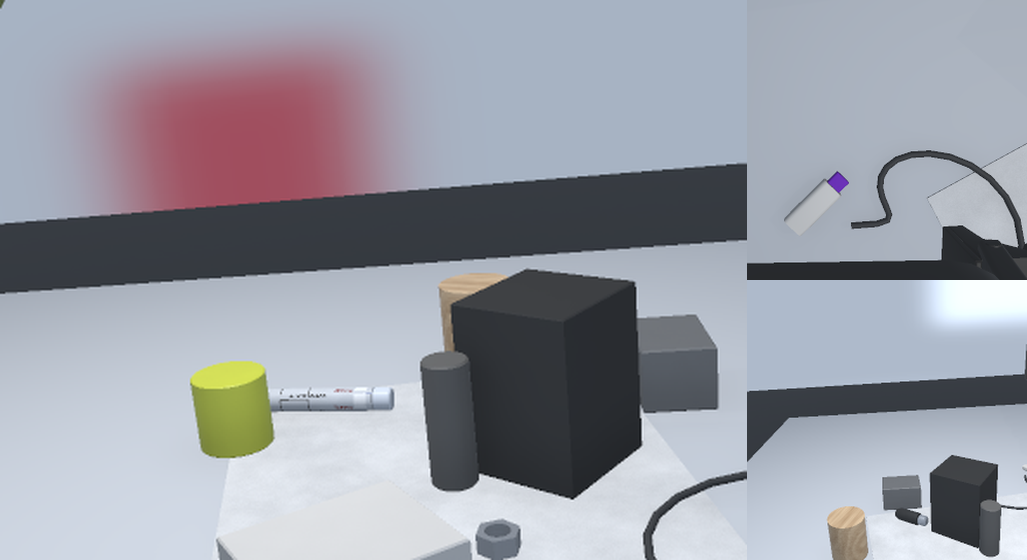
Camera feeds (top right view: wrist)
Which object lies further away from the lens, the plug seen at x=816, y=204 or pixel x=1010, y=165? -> pixel x=1010, y=165
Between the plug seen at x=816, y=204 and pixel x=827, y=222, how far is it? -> about 1.9 centimetres
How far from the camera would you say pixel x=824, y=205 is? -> about 20.3 centimetres
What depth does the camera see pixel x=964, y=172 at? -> about 23.0 centimetres
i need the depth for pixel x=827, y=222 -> about 21.4 centimetres
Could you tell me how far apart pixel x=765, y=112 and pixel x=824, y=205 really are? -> about 6.8 centimetres
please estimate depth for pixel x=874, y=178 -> about 21.7 centimetres
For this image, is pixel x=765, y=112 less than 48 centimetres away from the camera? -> yes
